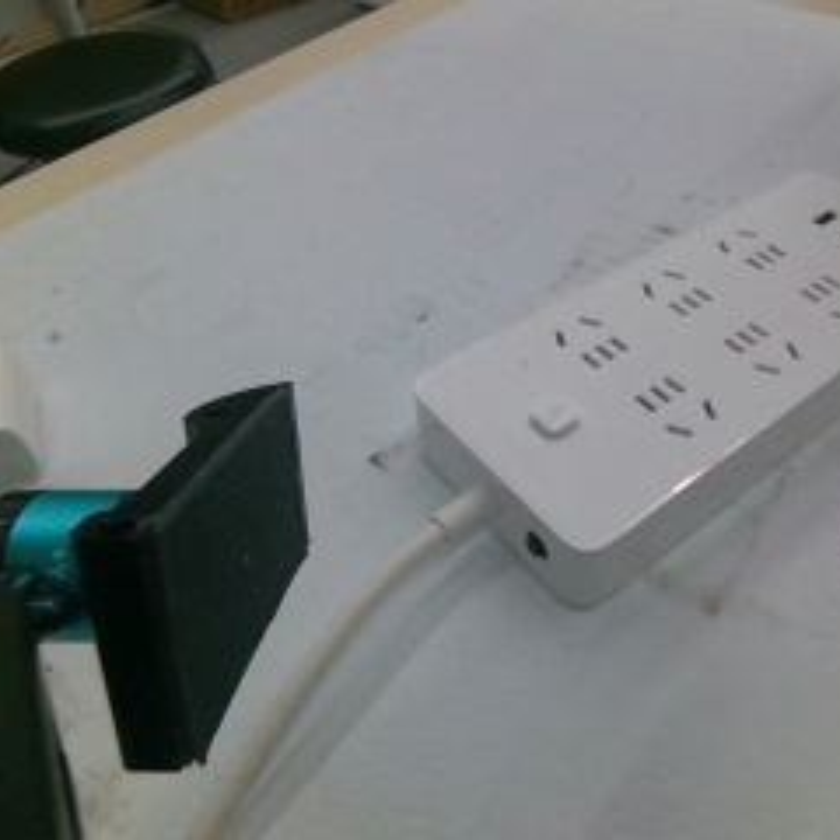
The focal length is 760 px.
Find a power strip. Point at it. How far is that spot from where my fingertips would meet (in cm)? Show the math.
Where the fingertips would meet: pixel (583, 462), depth ≈ 11.2 cm
Power strip: pixel (624, 411), depth ≈ 23.4 cm
Forward = object depth - fingertip depth = 23.4 - 11.2 = 12.2 cm
Right of the fingertips ≈ 2.4 cm
Down from the fingertips ≈ -0.9 cm
Straight-line distance = √(forward² + right² + down²) = √(12.2² + 2.4² + (-0.9)²) = 12.5 cm
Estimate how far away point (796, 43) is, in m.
0.504
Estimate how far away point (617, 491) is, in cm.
21.2
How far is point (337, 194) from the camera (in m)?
0.379
